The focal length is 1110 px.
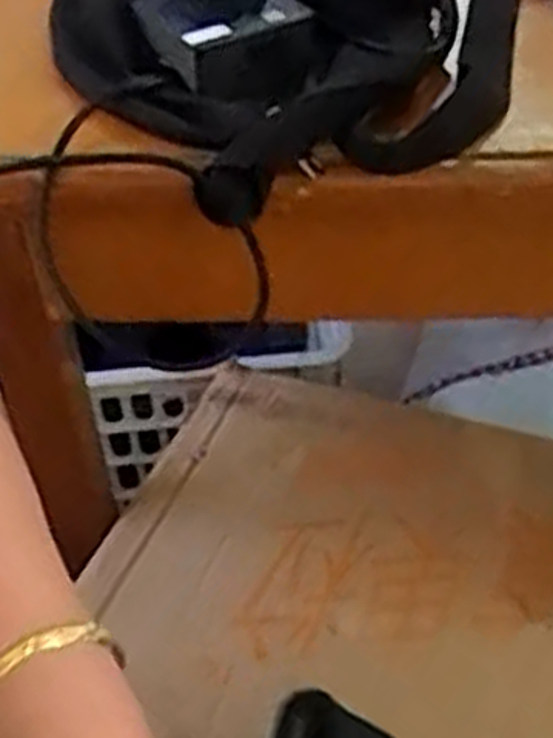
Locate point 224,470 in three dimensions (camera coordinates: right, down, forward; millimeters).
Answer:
(-37, 73, 794)

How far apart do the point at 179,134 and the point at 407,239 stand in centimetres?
12.9

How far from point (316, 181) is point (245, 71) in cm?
7.6

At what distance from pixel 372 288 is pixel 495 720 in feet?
0.85

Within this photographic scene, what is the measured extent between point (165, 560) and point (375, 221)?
291 mm

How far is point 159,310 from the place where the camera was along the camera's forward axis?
671 mm

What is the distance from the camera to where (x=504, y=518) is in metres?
0.74

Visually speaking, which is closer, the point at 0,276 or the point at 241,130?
the point at 241,130

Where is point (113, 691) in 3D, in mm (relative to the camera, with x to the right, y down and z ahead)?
(-51, 101, 349)

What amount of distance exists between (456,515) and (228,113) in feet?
1.05

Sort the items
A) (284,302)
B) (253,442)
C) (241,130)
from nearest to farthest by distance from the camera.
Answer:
(241,130) < (284,302) < (253,442)

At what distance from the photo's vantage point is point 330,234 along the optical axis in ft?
1.95

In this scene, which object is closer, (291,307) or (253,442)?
(291,307)

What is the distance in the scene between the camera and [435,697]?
0.65 m

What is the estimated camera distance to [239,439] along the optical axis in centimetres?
82.2

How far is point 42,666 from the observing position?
345 mm

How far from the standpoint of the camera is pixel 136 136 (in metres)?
0.60

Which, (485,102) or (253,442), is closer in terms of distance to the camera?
(485,102)

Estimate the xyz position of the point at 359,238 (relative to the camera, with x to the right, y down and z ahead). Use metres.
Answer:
(0.044, -0.069, 0.594)

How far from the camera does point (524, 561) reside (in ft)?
2.31

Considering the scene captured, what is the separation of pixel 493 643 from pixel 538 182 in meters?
0.28

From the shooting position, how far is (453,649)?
0.67 m

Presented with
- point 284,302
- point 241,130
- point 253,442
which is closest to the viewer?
point 241,130
